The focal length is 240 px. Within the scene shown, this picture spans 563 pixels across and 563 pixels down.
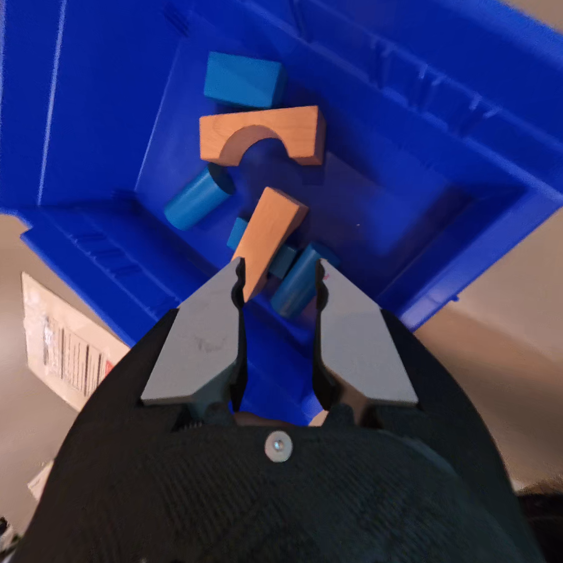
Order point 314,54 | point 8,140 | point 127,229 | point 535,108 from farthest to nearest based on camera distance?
point 127,229 > point 8,140 > point 314,54 > point 535,108

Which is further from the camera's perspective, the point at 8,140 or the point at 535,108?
the point at 8,140

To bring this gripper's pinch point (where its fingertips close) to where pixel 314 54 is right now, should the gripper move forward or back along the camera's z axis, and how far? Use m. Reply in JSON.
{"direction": "back", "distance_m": 0.023}

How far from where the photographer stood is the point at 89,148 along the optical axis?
20.5 cm

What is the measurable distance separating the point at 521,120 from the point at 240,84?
170mm

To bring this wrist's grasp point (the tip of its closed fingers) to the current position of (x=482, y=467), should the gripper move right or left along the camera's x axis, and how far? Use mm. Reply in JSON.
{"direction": "right", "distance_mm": 43}

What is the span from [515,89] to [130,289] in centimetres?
23.8

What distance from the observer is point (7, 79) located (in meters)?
0.148

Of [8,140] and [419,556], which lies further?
[8,140]

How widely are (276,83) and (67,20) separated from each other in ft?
0.439

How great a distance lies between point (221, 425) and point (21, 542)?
0.118 ft

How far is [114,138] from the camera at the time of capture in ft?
0.699

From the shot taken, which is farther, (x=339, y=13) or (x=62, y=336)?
(x=62, y=336)

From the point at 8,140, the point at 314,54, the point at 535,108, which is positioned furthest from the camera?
the point at 8,140

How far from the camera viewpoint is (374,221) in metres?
0.178

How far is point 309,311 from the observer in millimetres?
215

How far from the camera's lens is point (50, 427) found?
50.0 cm

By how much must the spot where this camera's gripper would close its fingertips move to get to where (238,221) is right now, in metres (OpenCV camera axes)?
(-0.037, -0.037, 0.050)

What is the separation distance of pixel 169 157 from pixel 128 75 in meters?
0.062

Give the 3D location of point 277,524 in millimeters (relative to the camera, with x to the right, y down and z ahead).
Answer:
(-1, 41, 40)

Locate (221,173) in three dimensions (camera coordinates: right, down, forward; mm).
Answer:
(-51, -92, 200)

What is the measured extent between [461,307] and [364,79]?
16.2 centimetres

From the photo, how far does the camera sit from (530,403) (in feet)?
0.568

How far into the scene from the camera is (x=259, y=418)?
0.162m

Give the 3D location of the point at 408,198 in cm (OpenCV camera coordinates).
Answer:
(8.9, -5.8, 16.6)

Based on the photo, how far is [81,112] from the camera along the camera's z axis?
0.601 feet

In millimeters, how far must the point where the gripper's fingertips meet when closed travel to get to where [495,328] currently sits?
163
